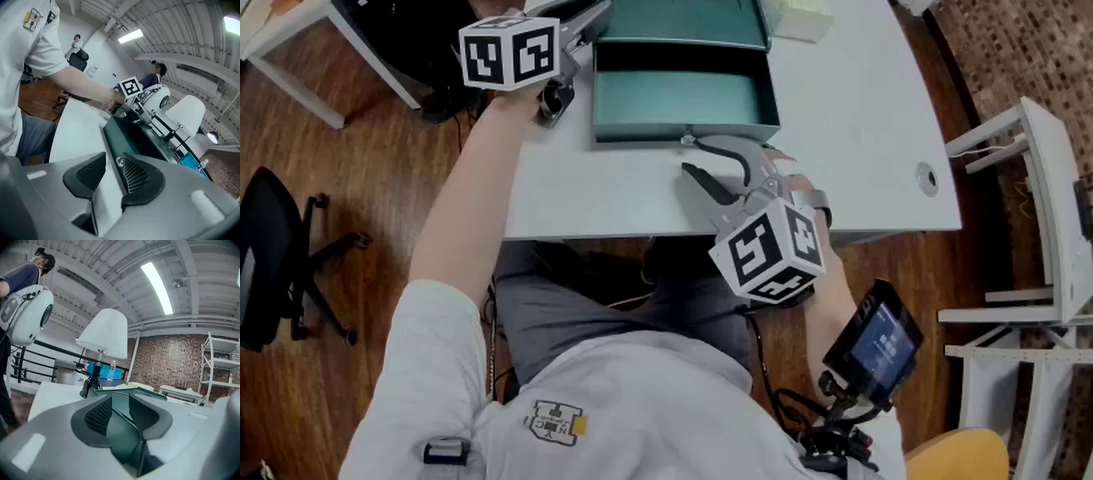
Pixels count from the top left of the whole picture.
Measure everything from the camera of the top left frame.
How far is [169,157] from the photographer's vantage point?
0.180 m

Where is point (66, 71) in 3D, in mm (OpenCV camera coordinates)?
(-179, -167, 172)

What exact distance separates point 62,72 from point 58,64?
4.2cm

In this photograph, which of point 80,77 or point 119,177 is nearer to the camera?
point 119,177

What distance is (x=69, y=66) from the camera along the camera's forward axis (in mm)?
179

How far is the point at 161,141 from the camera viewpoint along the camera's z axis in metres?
0.278

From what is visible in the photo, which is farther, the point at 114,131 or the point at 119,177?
the point at 114,131

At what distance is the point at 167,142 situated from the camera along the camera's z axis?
0.384 metres

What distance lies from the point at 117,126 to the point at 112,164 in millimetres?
96

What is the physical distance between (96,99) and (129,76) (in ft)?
14.324

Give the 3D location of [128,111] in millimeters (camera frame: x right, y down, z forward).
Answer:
(38, -35, 305)

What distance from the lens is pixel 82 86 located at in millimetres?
206

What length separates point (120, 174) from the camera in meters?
0.135

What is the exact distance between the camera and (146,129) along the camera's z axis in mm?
278

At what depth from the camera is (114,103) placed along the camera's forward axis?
25.9cm

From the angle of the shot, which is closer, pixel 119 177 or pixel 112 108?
pixel 119 177
